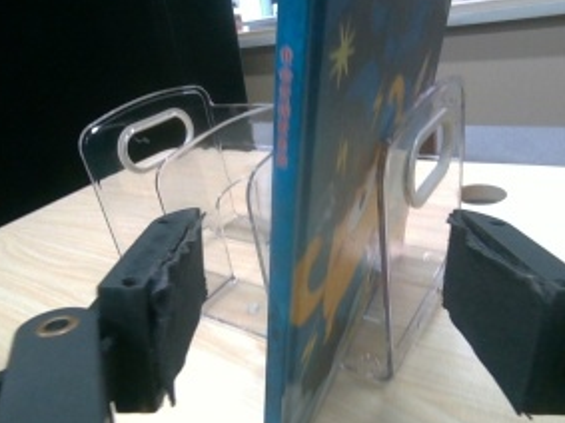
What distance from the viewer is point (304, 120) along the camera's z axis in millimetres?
106

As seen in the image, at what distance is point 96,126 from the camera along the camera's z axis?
0.330 m

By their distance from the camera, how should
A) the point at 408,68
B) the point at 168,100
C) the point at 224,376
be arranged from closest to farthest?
1. the point at 408,68
2. the point at 224,376
3. the point at 168,100

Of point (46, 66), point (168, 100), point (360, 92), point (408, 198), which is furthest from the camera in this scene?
point (46, 66)

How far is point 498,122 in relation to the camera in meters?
1.488

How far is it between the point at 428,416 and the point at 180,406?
14.4cm

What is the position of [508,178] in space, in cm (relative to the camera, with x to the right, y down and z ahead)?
(24.2, -3.5, 46.2)

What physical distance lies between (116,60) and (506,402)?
5.228 feet

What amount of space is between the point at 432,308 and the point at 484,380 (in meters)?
0.066

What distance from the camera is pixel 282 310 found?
13.8cm

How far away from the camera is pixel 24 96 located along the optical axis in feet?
4.218

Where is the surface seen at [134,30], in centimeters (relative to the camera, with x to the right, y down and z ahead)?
(-53.0, -64.9, 154.8)

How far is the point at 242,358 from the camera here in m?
0.291

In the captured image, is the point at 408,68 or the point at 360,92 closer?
the point at 360,92

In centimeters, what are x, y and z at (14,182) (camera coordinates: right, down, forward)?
(-79.9, -8.7, 129.2)

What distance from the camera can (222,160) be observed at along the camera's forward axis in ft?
1.133

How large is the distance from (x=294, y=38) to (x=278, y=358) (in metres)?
0.104

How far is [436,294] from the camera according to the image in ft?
1.024

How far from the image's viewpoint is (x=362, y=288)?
10.29 inches

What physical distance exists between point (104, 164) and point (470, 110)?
1461 mm

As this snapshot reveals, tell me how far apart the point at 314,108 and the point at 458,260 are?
49mm

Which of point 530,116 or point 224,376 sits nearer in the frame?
point 224,376

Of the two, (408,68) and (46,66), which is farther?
(46,66)
